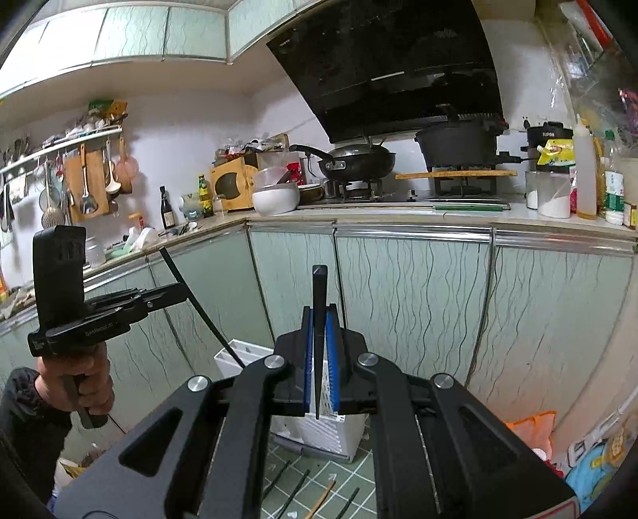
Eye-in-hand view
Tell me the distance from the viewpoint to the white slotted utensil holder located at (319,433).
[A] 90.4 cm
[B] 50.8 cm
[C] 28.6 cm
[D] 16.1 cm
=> C
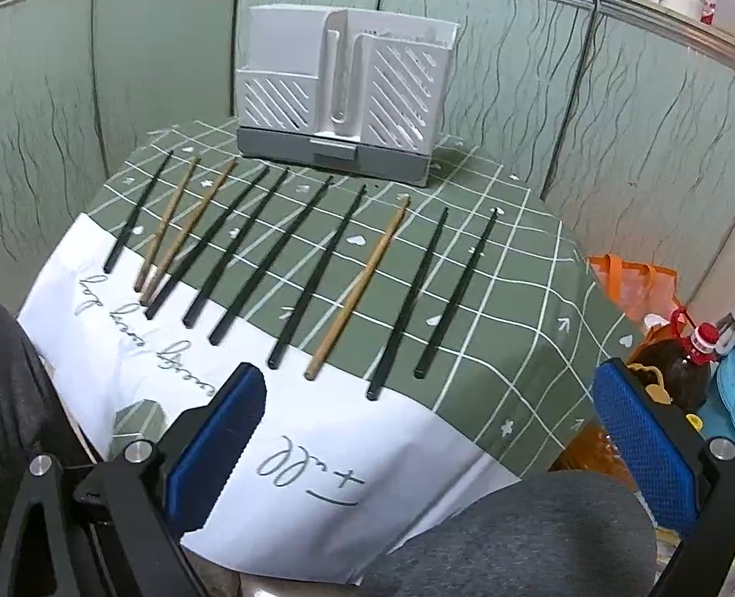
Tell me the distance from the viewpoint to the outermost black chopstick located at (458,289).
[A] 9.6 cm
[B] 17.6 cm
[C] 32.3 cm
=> C
